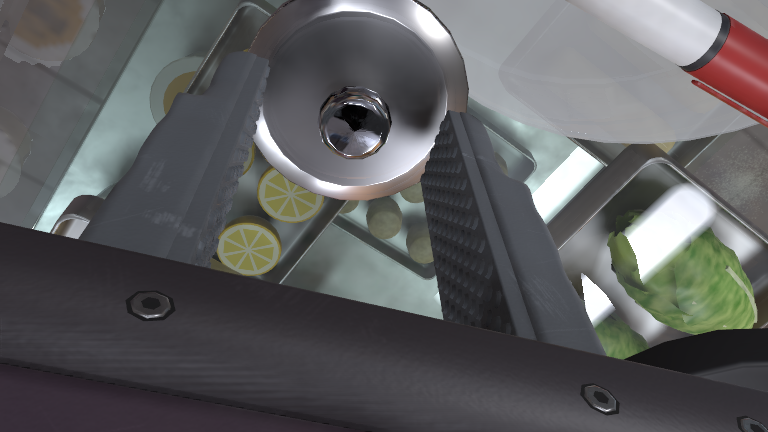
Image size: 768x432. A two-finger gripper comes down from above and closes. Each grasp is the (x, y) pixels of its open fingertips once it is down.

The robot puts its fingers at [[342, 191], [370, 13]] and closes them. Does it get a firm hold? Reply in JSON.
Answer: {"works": true}

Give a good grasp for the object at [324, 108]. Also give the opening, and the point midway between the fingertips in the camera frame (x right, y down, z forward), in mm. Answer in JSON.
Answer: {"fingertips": [[283, 108], [427, 109]], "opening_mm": 41, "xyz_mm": [-8, -31, 190]}

